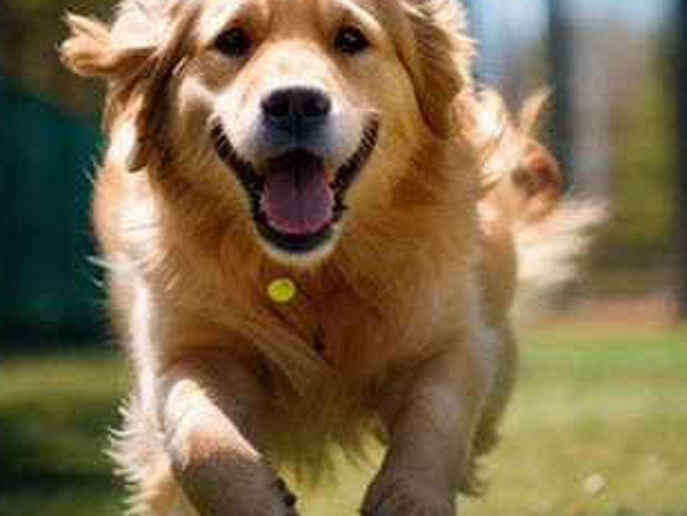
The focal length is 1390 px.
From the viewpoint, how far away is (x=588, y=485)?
5.09 meters

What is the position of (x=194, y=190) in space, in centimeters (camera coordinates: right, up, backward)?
(-37, 17, -344)

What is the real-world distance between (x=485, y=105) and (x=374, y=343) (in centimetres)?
102

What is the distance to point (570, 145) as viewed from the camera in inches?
857

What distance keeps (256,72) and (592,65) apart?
1973 inches

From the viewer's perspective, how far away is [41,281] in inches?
532

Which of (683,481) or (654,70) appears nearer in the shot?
(683,481)

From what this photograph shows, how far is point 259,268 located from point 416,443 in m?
0.65

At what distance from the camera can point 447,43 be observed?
3638 mm

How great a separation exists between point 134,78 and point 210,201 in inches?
15.8

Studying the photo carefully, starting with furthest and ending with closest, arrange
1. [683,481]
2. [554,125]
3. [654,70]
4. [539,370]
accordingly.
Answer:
1. [654,70]
2. [554,125]
3. [539,370]
4. [683,481]

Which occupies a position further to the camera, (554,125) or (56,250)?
(554,125)

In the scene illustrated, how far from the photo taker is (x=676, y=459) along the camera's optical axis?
18.3 feet

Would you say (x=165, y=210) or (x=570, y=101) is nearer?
(x=165, y=210)

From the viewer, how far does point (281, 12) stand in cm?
329

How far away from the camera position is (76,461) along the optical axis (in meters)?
5.64

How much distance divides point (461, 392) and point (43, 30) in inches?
773

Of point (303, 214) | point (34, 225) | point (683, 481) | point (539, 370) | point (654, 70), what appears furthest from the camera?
point (654, 70)

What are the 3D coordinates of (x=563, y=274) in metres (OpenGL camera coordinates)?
(0.82, -0.06, -5.22)

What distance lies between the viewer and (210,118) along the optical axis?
3.26 meters

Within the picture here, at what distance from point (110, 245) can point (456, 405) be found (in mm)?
1394

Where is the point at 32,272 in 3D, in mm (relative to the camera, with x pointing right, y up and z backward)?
(-2976, -138, -13251)

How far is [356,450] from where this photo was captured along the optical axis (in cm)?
366
